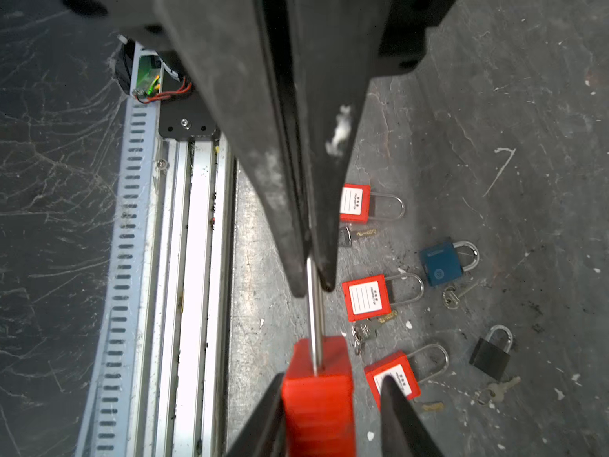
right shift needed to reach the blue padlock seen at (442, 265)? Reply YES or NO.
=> YES
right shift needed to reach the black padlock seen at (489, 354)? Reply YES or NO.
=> YES
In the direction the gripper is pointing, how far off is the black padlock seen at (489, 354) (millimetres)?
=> In the pointing direction, the distance still to close between the jaws and the black padlock seen at (489, 354) is 130 mm.
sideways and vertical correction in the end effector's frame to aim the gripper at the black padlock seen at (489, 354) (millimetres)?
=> In gripper coordinates, pointing the fingers straight at the black padlock seen at (489, 354) calls for a shift of 163 mm right and 139 mm down.
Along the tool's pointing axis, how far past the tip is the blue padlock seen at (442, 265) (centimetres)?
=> The approach-axis offset between the TCP and the blue padlock seen at (442, 265) is 17.7 cm.
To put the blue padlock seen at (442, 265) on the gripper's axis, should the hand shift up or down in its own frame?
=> For pointing at the blue padlock seen at (442, 265), the required vertical shift in gripper coordinates is down.
